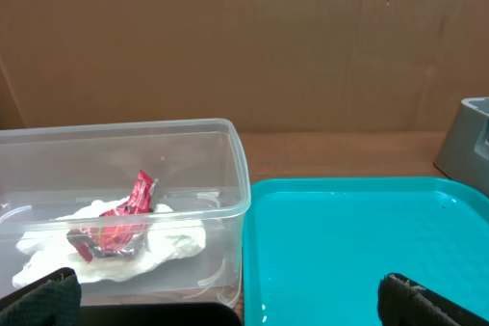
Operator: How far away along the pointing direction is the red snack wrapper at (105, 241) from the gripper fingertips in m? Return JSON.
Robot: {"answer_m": 0.146}
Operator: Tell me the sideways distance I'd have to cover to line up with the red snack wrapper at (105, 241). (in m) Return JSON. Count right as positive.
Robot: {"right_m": -0.109}
